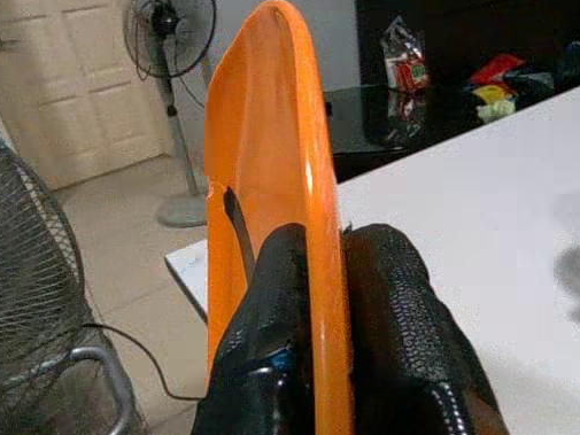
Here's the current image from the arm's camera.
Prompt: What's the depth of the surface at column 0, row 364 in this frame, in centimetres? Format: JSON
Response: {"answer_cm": 59.1}

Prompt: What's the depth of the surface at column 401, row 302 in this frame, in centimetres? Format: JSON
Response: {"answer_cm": 6.5}

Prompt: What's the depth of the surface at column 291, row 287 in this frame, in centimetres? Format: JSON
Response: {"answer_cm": 6.9}

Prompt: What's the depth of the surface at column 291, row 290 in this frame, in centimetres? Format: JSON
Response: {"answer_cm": 6.8}

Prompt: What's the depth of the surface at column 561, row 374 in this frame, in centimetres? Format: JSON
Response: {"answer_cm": 28.3}

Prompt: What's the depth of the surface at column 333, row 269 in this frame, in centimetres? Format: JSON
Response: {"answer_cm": 6.4}

